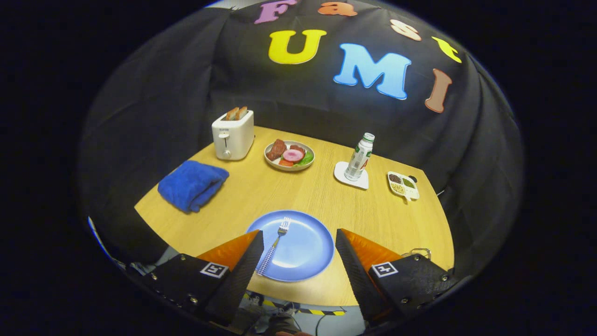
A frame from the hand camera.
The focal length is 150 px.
the small divided tray-point column 178, row 211 closer to camera = point column 178, row 211
depth at the wooden table seen at column 382, row 219 (mm) = 380
pixel of the bottle = column 359, row 157
folded blue towel (x, y) = column 192, row 184
depth at point column 187, row 180 (mm) = 310
